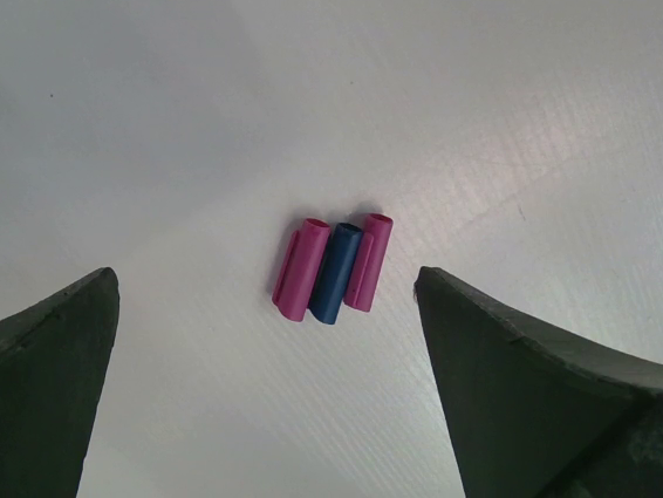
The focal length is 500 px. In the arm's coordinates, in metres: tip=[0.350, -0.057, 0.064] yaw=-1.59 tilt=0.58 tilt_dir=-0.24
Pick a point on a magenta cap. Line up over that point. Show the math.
Magenta cap: at (307, 243)
Going straight down, the gripper lands at: (250, 222)
Error right in the picture ≈ 0.021 m
Error up in the picture ≈ -0.008 m
Picture right, in the arm's axes = (cos(yaw), sin(yaw)) = (cos(-1.59), sin(-1.59)) = (-0.019, -1.000)
Picture up, in the arm's axes = (-sin(yaw), cos(yaw)) = (1.000, -0.019)
Move = error right * picture right + error up * picture up = 0.021 * (-0.019, -1.000) + (-0.008) * (1.000, -0.019) = (-0.008, -0.021) m
Target = tip + move = (0.350, -0.057) + (-0.008, -0.021) = (0.342, -0.078) m
Length of the move = sqrt((-0.008)^2 + (-0.021)^2) = 0.022 m
Lined up before moving (within 0.02 m)? 0.022 >= 0.02, so no
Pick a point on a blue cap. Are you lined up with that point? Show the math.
Blue cap: at (346, 239)
Going straight down, the gripper lands at: (250, 222)
Error right in the picture ≈ 0.036 m
Error up in the picture ≈ -0.006 m
Picture right, in the arm's axes = (cos(yaw), sin(yaw)) = (cos(-1.59), sin(-1.59)) = (-0.019, -1.000)
Picture up, in the arm's axes = (-sin(yaw), cos(yaw)) = (1.000, -0.019)
Move = error right * picture right + error up * picture up = 0.036 * (-0.019, -1.000) + (-0.006) * (1.000, -0.019) = (-0.007, -0.036) m
Target = tip + move = (0.350, -0.057) + (-0.007, -0.036) = (0.343, -0.093) m
Length of the move = sqrt((-0.007)^2 + (-0.036)^2) = 0.037 m
Lined up (within 0.02 m)? 0.037 >= 0.02, so no
